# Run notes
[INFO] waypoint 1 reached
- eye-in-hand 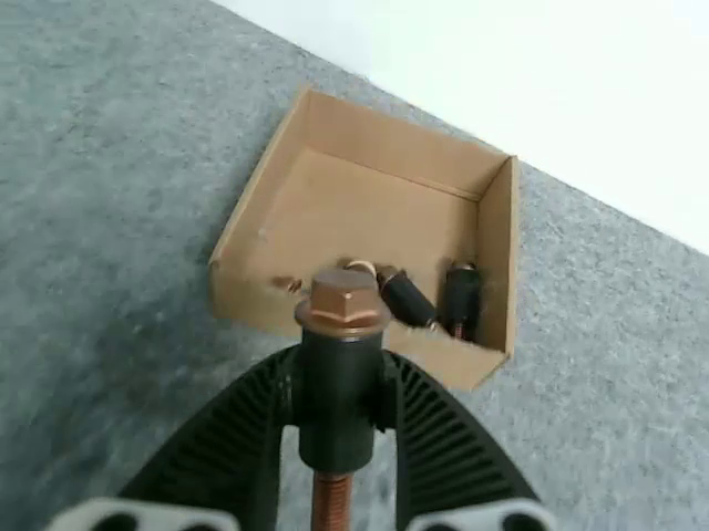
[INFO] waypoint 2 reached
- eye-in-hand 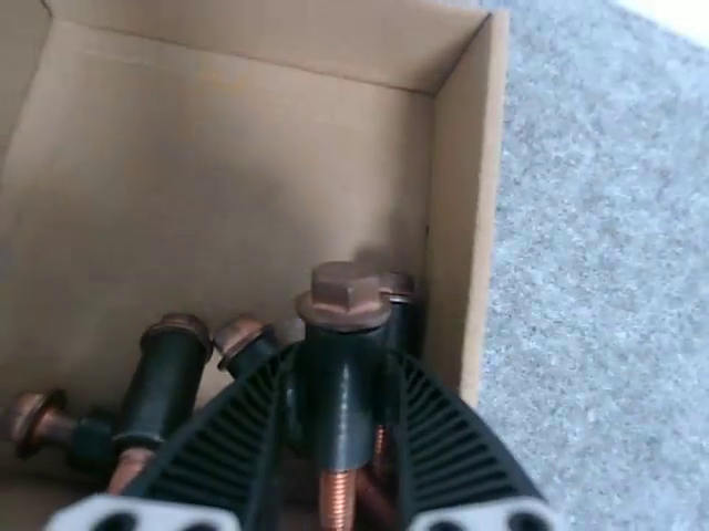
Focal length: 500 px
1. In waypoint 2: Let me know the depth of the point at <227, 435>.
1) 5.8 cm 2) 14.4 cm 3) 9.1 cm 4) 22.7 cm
3
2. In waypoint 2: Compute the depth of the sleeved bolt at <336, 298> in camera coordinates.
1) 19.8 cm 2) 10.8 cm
2
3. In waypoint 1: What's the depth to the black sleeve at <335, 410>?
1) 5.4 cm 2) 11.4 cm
2
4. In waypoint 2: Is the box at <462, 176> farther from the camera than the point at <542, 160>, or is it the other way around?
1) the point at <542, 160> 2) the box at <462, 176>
1
